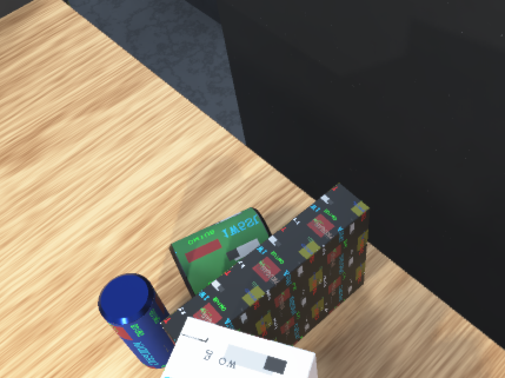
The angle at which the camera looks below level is 53 deg.
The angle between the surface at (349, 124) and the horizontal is 90 deg.
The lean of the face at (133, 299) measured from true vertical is 90 deg.
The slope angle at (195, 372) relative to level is 0 deg.
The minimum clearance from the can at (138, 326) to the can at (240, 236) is 0.03 metres.
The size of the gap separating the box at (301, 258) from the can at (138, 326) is 0.03 metres.
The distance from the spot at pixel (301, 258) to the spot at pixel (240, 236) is 0.14 metres.
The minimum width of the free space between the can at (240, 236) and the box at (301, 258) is 0.04 metres.
